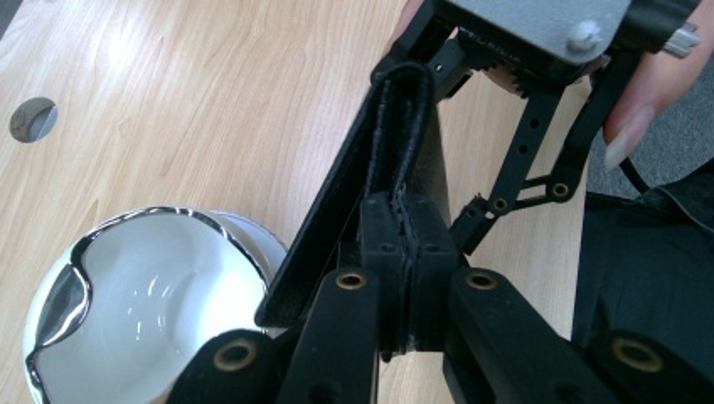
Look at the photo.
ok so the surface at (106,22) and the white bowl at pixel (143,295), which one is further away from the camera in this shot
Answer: surface at (106,22)
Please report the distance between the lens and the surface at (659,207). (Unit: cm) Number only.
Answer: 40.1
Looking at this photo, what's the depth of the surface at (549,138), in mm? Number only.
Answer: 305
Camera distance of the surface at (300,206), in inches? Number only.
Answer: 12.3
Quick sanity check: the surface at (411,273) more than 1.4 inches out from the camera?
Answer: yes
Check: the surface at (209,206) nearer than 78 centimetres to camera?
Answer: yes
